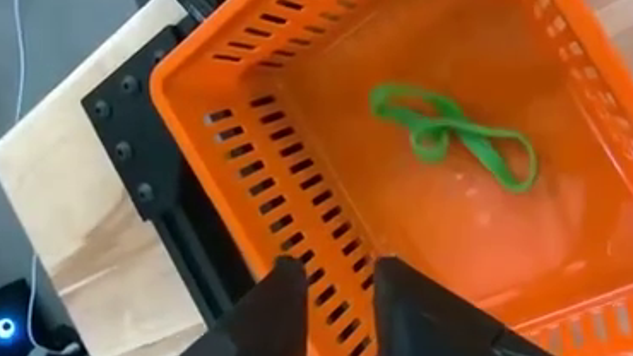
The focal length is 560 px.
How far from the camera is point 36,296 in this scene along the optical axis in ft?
5.401

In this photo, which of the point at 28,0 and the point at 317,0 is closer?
the point at 317,0

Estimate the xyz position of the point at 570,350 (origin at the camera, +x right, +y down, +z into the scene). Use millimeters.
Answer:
(80, 55, 178)

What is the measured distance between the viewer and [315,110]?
21.0 centimetres

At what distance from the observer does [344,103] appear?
8.06 inches

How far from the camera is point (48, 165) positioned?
11.27 inches

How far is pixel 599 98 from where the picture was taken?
0.485ft

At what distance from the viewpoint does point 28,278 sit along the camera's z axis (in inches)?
65.06

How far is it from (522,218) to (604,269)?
3.0 centimetres

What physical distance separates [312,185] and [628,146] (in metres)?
0.102

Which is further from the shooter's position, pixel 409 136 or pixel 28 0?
pixel 28 0

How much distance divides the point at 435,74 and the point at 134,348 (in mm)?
213

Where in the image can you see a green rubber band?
(481,149)

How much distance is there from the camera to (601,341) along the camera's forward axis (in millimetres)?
173

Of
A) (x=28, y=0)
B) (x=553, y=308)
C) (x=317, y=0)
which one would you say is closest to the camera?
(x=317, y=0)

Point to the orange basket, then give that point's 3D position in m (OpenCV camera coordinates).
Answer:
(303, 163), at (-0.005, -0.005, 0.209)

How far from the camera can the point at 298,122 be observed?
0.212m

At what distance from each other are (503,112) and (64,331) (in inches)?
69.09

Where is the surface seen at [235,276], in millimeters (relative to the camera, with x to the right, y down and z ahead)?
(-35, 42, 234)
